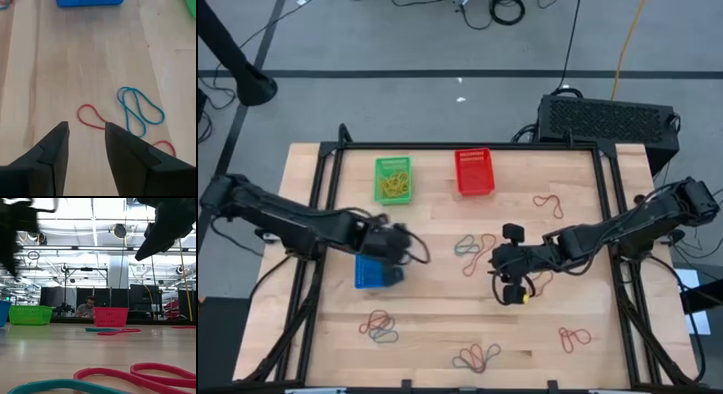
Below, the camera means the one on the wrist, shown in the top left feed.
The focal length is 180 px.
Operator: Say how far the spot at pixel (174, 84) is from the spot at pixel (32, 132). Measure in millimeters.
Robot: approx 229mm
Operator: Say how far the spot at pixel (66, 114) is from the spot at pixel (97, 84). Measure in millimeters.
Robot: approx 67mm
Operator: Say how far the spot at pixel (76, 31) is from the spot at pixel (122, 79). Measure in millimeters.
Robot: approx 118mm
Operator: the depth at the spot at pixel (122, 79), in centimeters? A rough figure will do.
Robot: That's 28cm.
